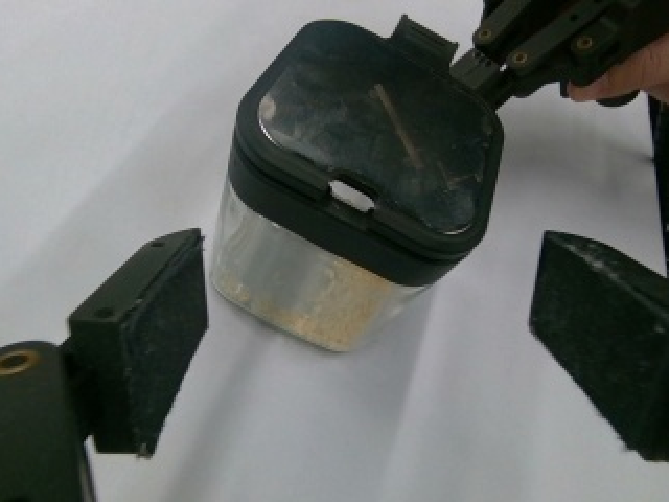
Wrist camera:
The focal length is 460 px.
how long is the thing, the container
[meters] ~0.113 metres
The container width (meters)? ~0.073 metres
